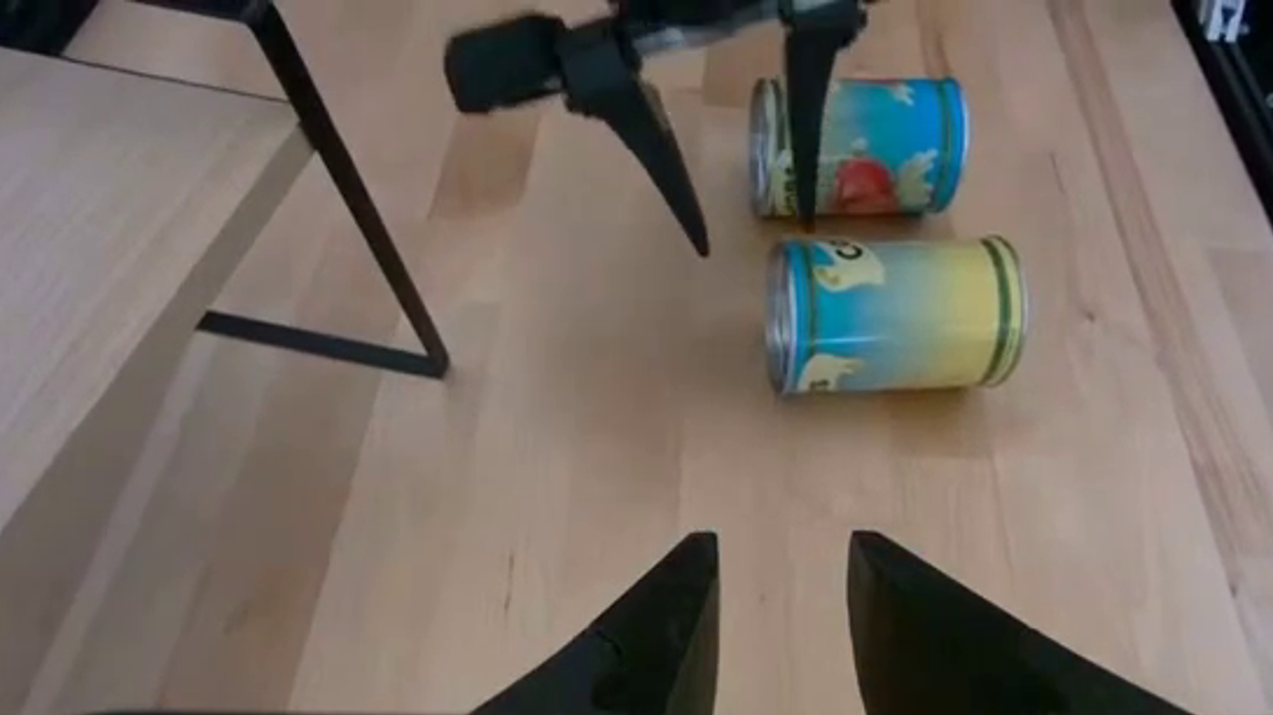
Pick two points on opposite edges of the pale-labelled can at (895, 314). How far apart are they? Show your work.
True size ~ 6.1 cm
Opposite edges: (895, 243), (897, 387)
Size in the image = sqrt((897 - 895)**2 + (387 - 243)**2) = 144 px
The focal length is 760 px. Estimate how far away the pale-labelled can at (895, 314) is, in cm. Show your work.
Depth = focal length * true size / size in the image = 760 * 6.1 / 144 = 32.2 cm
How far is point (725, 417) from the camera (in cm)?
34.9
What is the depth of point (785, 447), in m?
0.343
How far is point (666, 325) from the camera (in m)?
0.374
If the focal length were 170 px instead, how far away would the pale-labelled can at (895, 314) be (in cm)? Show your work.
Depth = focal length * true size / size in the image = 170 * 6.1 / 144 = 7.2 cm
